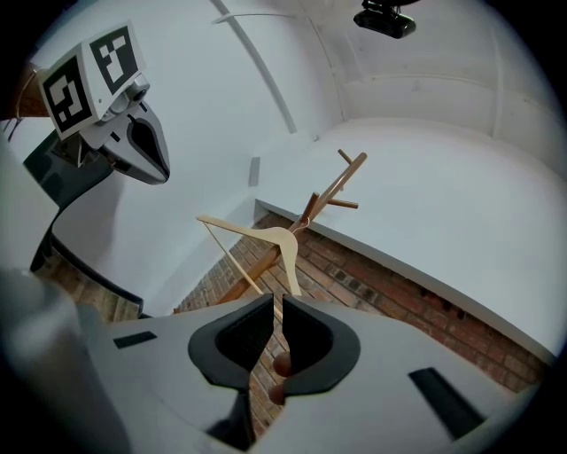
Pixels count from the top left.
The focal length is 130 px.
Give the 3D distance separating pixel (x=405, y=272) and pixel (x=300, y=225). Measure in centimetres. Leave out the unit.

38.2

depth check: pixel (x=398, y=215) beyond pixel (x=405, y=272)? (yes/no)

Yes

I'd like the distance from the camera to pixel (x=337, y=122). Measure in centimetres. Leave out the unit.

124.8

